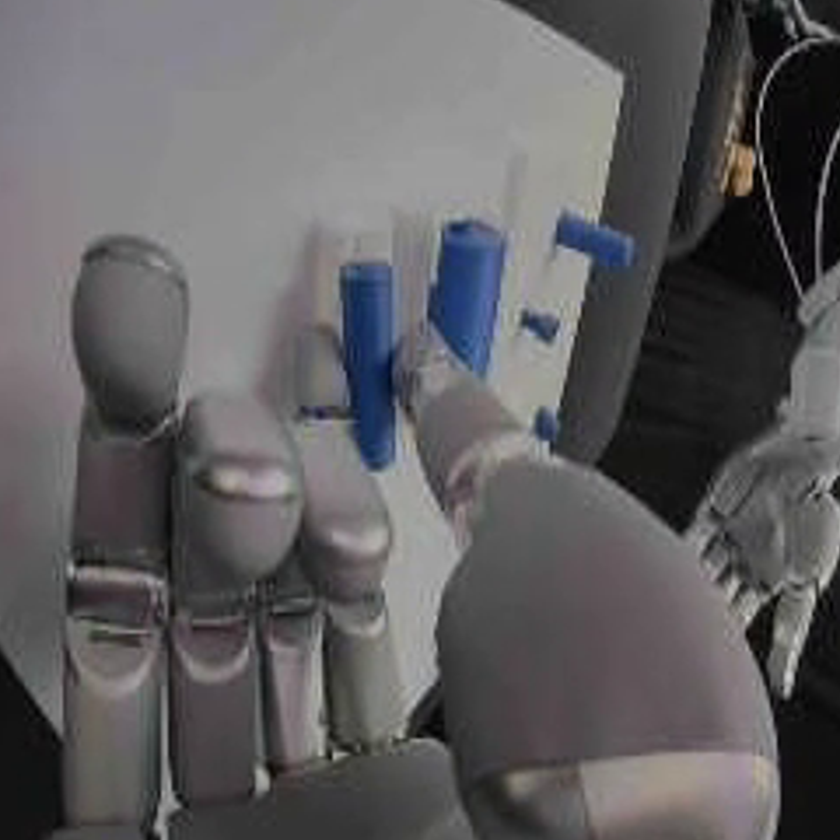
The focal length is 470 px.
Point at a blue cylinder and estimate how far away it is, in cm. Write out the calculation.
Location: (470, 250)
Endpoints: (432, 290), (498, 300)
Size in the image = √((498 - 432)² + (300 - 290)²) = 67 px
Physical size ≈ 2.3 cm
Distance = focal length × physical size / size in the image = 470 × 2.3 / 67 = 16.1 cm
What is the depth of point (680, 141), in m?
0.488
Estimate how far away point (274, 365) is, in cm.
13.9
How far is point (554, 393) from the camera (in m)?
0.368
